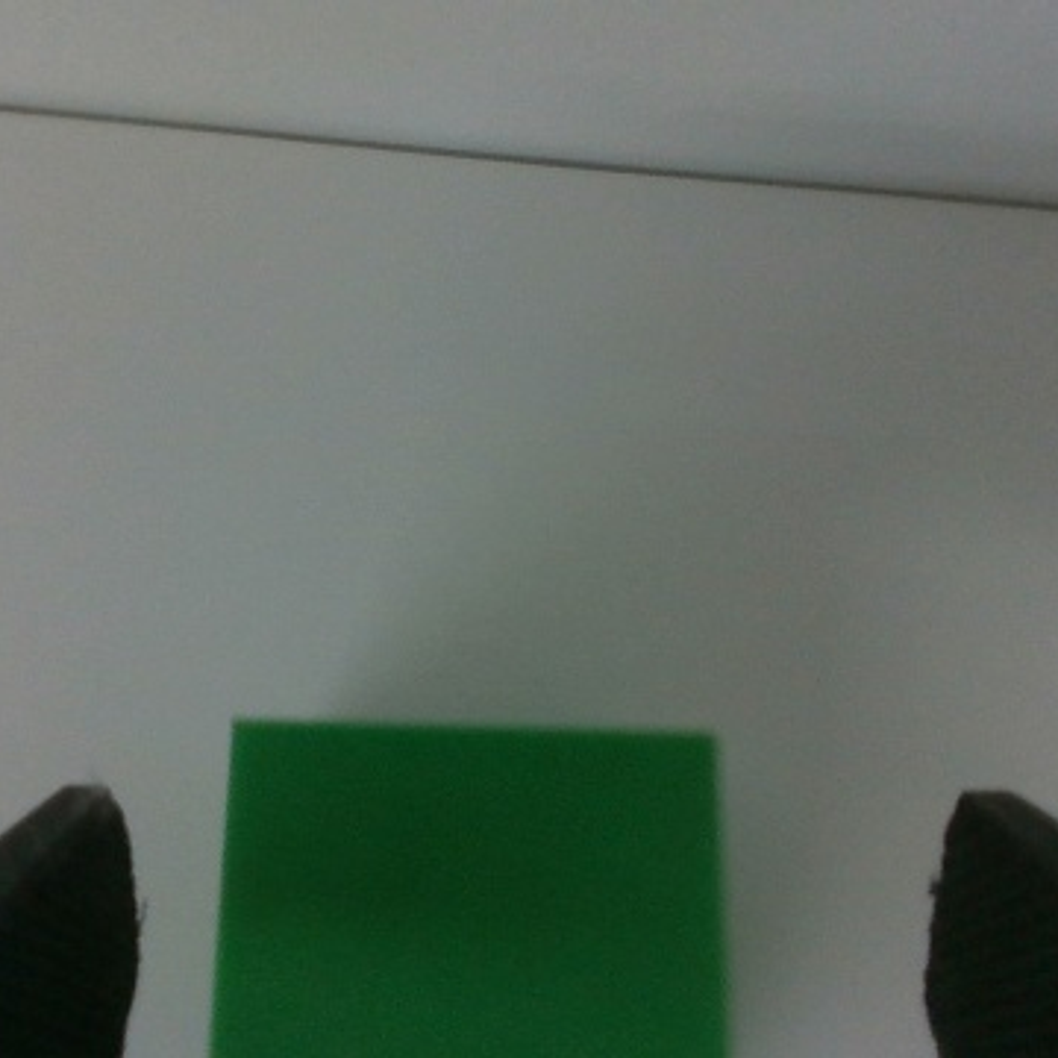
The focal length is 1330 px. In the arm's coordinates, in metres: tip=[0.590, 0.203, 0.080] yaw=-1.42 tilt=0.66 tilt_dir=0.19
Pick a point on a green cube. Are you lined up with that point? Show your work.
Green cube: pixel (474, 889)
Spot straight below the gripper: (526, 895)
Offset right in the image ≈ -0.006 m
Offset up in the image ≈ 0.001 m
Image right, in the arm's axes = (cos(yaw), sin(yaw)) = (cos(-1.42), sin(-1.42)) = (0.150, -0.989)
Image up, in the arm's axes = (-sin(yaw), cos(yaw)) = (0.989, 0.150)
Move = offset right * image right + offset up * image up = -0.006 * (0.150, -0.989) + 0.001 * (0.989, 0.150) = (0.000, 0.006) m
Goal = tip + move = (0.590, 0.203) + (0.000, 0.006) = (0.590, 0.209) m
Distance to move = sqrt(0.000^2 + 0.006^2) = 0.006 m
Lined up (within 0.02 m)? 0.006 < 0.02, so yes
